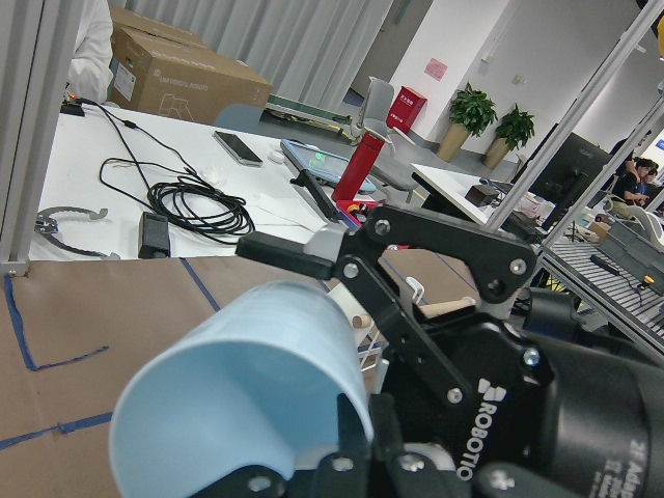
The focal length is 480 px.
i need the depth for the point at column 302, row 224 From where the picture was taken, the point at column 302, row 224 is about 1.199 metres away.
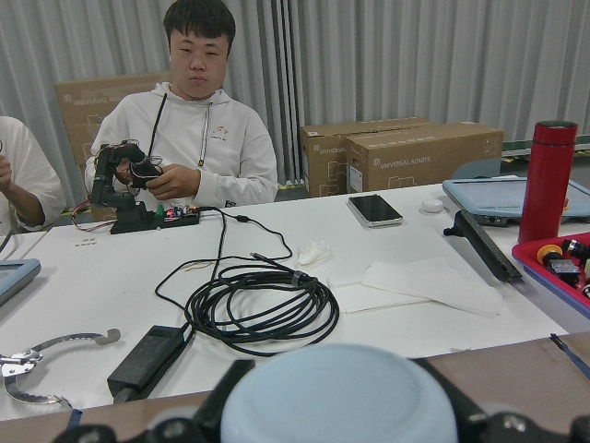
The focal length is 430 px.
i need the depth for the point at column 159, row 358 From where the picture was taken, the point at column 159, row 358 is about 0.538 metres away.
